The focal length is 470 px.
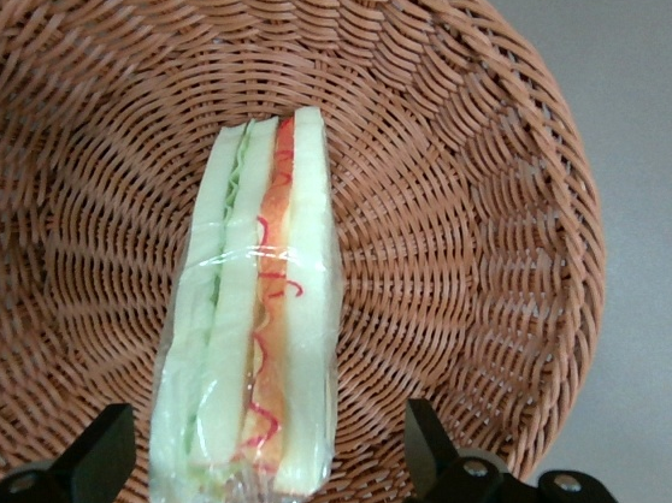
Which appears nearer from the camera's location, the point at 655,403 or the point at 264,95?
the point at 264,95

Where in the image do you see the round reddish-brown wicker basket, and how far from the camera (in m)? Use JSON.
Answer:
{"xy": [479, 260], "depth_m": 0.230}

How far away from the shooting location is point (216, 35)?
0.207m

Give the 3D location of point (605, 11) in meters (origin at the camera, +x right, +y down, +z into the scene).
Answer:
(0.130, -0.116, 0.224)

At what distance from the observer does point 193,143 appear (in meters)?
0.220

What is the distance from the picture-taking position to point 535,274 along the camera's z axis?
0.201 meters

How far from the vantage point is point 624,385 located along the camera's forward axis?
258 mm

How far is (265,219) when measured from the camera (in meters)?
0.165

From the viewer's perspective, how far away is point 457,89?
0.193 meters

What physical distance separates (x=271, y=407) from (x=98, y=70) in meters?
0.168

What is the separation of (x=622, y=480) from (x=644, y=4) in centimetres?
25.7

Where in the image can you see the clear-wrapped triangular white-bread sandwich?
(257,356)

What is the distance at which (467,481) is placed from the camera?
0.336 feet

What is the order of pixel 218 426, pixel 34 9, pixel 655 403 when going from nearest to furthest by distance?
pixel 218 426 < pixel 34 9 < pixel 655 403

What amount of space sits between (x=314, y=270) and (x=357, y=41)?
0.348 ft

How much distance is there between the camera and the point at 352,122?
21.7cm

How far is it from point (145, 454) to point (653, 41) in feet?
1.076

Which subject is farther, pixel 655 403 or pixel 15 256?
pixel 655 403

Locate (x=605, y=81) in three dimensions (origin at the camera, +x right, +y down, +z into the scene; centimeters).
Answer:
(13.4, -8.5, 23.0)
